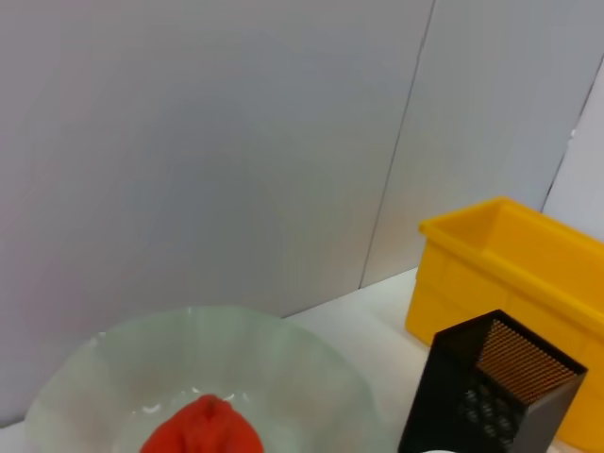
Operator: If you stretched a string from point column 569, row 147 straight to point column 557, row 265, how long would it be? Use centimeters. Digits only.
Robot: 33.4
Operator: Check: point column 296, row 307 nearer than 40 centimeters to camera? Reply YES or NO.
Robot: NO
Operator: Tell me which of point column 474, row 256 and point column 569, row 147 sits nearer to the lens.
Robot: point column 474, row 256
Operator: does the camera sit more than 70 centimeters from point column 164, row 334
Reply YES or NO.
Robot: NO
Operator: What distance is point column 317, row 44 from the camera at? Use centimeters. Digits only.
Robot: 40.9
